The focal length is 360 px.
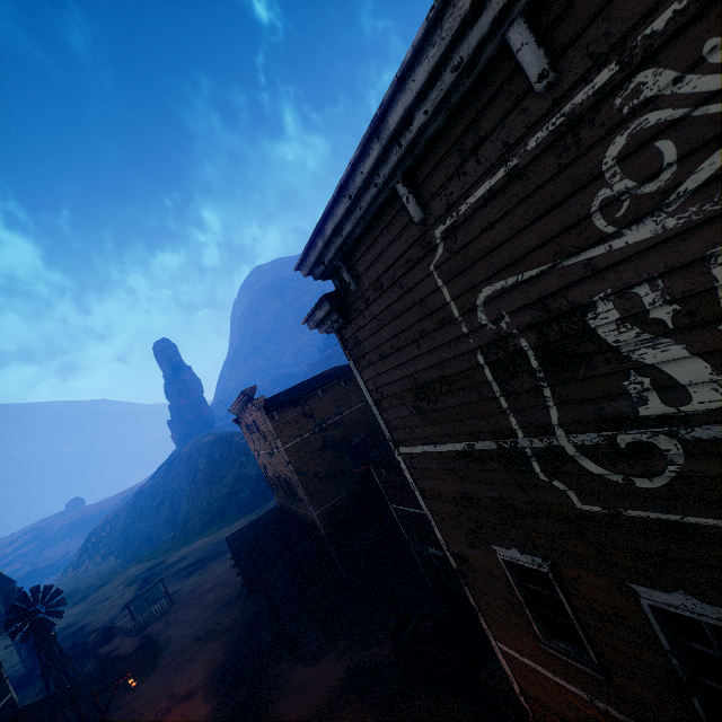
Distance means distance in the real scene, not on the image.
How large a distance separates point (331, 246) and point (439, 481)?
4271 mm

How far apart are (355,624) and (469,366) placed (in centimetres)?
1826

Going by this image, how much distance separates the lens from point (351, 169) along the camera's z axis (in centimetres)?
431

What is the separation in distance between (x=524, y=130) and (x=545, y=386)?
237 cm

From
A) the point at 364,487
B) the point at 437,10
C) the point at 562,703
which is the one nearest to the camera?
the point at 437,10

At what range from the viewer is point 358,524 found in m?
20.0

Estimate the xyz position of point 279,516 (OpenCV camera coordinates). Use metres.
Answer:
(-6.01, 11.39, 26.52)

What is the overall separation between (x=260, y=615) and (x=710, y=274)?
90.4 ft

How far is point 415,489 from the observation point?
6.88 metres

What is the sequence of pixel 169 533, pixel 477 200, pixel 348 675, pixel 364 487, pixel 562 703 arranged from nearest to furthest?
pixel 477 200 → pixel 562 703 → pixel 348 675 → pixel 364 487 → pixel 169 533

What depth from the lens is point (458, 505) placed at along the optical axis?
234 inches

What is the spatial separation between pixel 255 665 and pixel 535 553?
20.1m

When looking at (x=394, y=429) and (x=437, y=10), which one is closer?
(x=437, y=10)

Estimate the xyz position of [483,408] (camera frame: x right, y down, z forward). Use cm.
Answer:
(157, 61, 462)

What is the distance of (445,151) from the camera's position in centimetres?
362

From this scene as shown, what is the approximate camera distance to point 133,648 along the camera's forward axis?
2388 centimetres

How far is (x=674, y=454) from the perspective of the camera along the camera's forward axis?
3.02 m

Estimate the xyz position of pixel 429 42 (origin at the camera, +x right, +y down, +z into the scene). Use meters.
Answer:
(0.57, -2.65, 3.00)

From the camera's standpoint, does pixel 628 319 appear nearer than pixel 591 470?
Yes

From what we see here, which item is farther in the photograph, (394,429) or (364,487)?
(364,487)

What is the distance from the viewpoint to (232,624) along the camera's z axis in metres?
23.5

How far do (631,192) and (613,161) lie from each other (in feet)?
0.83

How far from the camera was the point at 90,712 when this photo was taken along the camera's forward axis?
2050 cm
